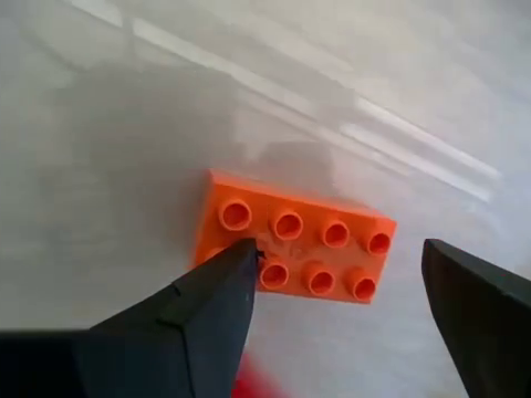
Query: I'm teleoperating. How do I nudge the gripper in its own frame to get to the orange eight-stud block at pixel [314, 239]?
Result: 6 millimeters to the left, then 6 millimeters up, then 2 millimeters forward
